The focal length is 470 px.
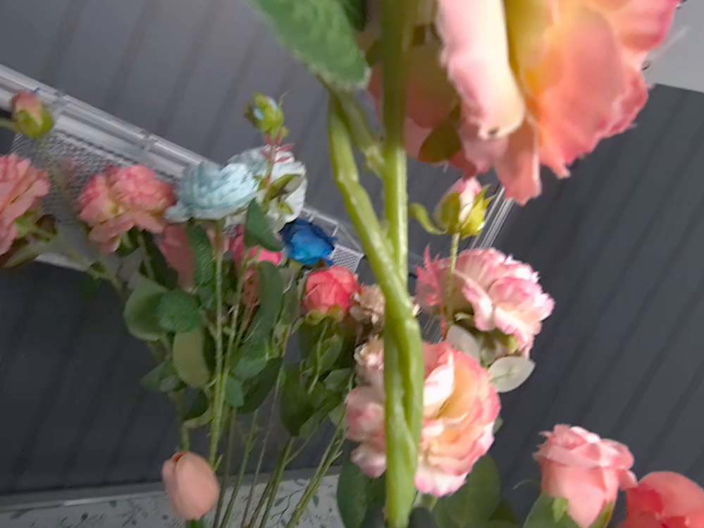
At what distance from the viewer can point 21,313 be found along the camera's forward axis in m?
0.58

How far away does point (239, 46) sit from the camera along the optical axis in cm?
58.1

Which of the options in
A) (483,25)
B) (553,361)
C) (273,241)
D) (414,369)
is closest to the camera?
(483,25)

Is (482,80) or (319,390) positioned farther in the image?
(319,390)

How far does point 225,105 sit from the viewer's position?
1.972ft

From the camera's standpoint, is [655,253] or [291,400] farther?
[655,253]

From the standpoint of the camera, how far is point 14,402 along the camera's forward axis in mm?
622

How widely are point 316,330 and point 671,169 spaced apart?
0.66 meters

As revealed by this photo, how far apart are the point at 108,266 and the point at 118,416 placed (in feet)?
1.27

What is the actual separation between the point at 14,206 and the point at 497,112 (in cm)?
39.5

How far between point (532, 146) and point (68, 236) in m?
0.42

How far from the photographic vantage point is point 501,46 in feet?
0.21

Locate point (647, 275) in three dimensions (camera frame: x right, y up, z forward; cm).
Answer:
(49.6, -1.9, 74.9)

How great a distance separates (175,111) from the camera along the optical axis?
0.57 meters

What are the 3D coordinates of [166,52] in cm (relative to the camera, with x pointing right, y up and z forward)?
(-20.1, 21.8, 54.4)

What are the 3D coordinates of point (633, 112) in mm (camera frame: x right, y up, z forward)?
(46, 23, 74)

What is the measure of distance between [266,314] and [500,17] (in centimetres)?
37.3

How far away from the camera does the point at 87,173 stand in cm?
42.9

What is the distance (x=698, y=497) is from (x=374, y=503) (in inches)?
6.88

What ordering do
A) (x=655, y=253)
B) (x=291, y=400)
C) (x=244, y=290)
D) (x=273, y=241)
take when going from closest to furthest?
(x=273, y=241), (x=244, y=290), (x=291, y=400), (x=655, y=253)

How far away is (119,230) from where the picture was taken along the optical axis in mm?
381

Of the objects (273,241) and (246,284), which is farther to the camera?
(246,284)

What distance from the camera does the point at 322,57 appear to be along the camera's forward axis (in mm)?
64
